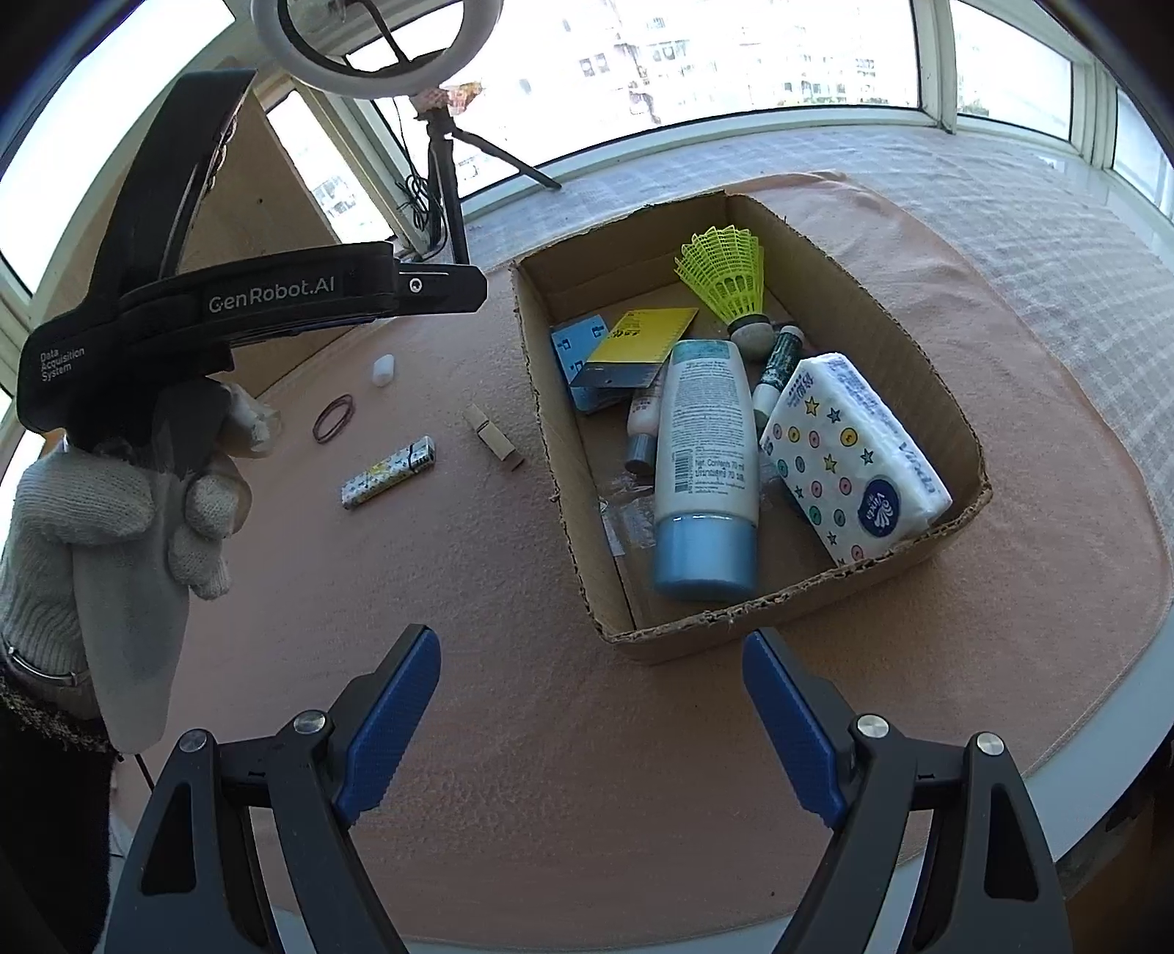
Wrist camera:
> If the small white cap seen at (385, 365) must leave the photo by the nearest side, which way does it travel, left or right?
left
> To guide a person at the camera from the small white cap seen at (385, 365) to the big white bottle seen at (706, 445), do I say go right or left?
right
